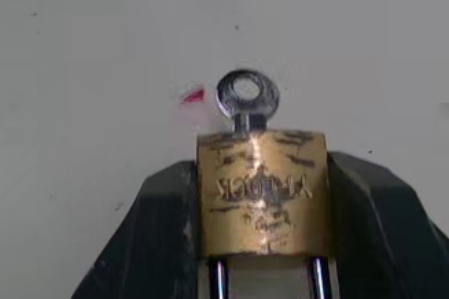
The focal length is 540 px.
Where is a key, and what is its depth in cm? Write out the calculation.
Position in the image: (246, 98)
Edge pixels: (217, 100), (279, 100)
Size in pixels = 279 - 217 = 62 px
True size ≈ 1.3 cm
Distance = focal length * true size / size in pixels = 540 * 1.3 / 62 = 11.3 cm
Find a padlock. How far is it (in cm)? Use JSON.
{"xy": [262, 195], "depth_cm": 9.4}
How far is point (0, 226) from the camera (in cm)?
10.5
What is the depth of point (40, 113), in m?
0.116
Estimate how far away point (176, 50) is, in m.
0.127
